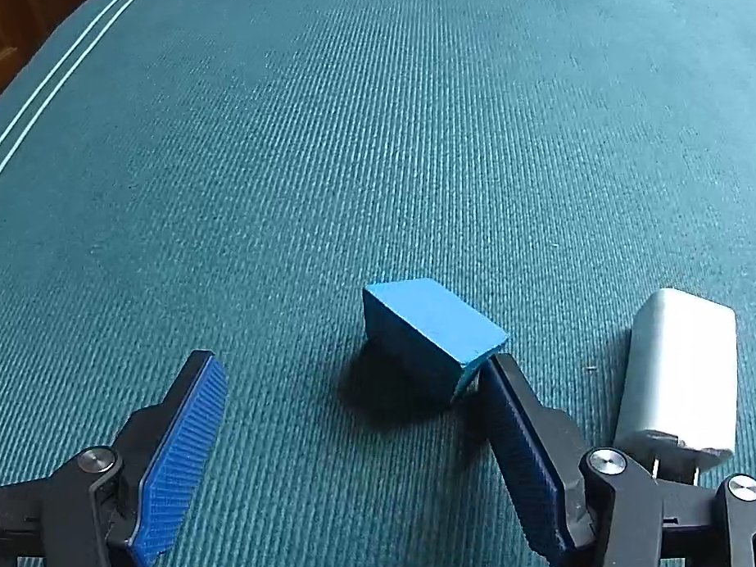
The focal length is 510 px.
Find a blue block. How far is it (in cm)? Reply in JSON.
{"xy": [418, 322], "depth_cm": 11.1}
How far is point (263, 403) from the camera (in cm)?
12.4
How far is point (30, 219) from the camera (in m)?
0.169
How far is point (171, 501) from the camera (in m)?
0.078
